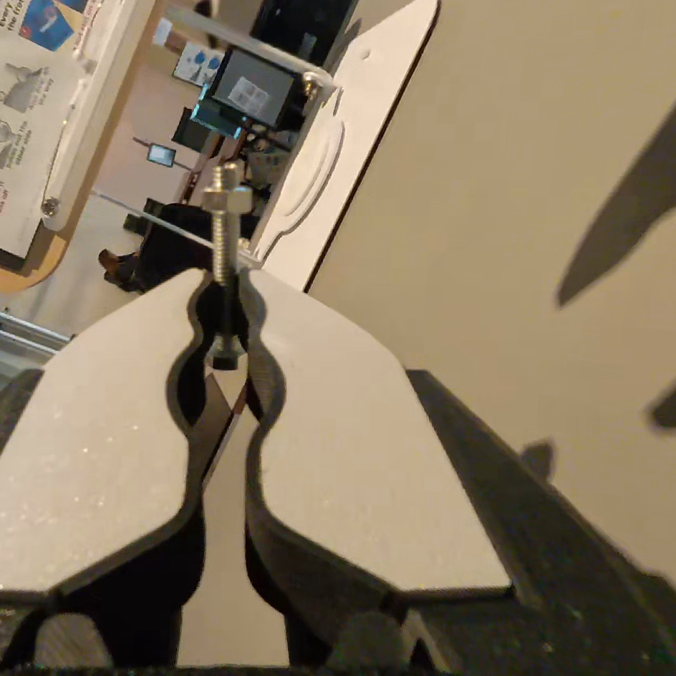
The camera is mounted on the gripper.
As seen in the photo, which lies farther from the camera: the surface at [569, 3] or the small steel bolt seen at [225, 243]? surface at [569, 3]
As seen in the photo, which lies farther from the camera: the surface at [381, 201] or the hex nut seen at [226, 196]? surface at [381, 201]
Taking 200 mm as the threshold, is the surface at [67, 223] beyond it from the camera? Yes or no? Yes.
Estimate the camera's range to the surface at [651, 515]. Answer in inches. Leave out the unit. 5.1
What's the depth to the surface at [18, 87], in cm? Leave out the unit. 36.5
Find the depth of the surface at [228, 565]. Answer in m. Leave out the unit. 0.287
